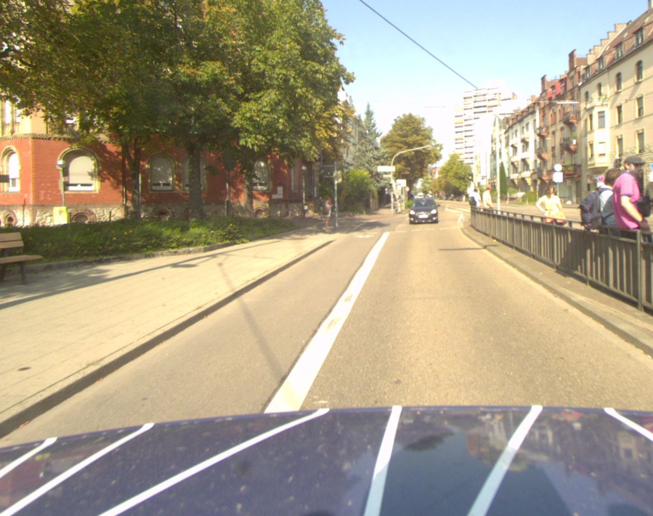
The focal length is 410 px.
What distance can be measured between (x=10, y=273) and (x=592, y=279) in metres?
9.27

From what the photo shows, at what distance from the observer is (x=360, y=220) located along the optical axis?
92.6 ft

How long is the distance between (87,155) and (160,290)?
76.4 feet

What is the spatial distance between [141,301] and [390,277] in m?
4.56

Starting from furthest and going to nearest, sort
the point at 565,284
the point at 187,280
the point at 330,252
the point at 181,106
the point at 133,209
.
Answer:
1. the point at 133,209
2. the point at 181,106
3. the point at 330,252
4. the point at 187,280
5. the point at 565,284

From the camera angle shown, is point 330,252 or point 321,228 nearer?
point 330,252

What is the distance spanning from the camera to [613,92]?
1489 inches

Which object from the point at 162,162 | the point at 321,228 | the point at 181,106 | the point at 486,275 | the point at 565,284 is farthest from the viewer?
the point at 162,162

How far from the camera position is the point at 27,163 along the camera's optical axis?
2604 cm

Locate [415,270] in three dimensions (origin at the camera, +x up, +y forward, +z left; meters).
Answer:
(-0.30, 9.36, -2.06)

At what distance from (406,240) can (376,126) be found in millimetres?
35725

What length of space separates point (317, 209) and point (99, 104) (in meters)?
24.1

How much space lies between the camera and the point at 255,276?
9328 mm

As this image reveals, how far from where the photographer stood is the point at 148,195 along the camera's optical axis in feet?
97.1

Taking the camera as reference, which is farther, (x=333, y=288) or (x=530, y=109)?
(x=530, y=109)

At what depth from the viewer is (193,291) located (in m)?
8.06

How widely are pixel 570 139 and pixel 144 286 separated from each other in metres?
55.0

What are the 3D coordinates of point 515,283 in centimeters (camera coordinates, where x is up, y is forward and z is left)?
(-51, 741, -357)

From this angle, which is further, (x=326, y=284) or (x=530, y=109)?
(x=530, y=109)

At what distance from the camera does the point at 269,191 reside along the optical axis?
1282 inches

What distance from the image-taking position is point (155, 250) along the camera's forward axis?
36.7 ft

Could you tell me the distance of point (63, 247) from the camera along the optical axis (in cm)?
1007

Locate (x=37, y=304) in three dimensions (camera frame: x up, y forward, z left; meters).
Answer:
(-0.63, 7.39, 4.31)
